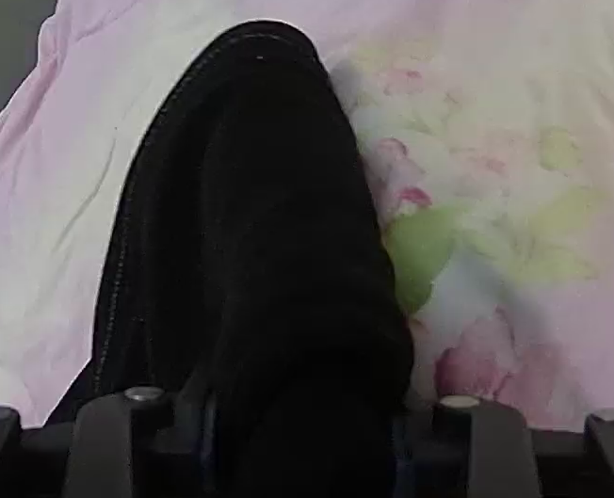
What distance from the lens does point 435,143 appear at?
0.242 m

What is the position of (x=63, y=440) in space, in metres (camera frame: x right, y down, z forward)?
(-0.033, 0.026, 0.089)

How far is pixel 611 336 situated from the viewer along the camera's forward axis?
171 mm

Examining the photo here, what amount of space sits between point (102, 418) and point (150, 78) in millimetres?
511

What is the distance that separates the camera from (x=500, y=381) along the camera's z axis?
0.186 m

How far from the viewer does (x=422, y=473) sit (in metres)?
0.092

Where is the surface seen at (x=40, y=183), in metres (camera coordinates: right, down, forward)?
(-0.282, -0.067, 0.708)

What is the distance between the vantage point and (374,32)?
0.300 meters

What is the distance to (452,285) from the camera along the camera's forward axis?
209 millimetres

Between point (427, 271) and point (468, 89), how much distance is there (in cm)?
7.5

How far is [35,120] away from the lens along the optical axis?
0.845 meters

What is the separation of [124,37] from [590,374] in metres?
0.616

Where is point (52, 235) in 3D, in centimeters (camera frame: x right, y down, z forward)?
(-23.1, -1.0, 61.5)

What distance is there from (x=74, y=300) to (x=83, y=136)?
20.7 centimetres

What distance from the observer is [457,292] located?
207 mm

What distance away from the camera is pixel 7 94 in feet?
3.741

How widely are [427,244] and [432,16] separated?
11.3 centimetres

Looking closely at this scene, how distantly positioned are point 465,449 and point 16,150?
86.6 centimetres
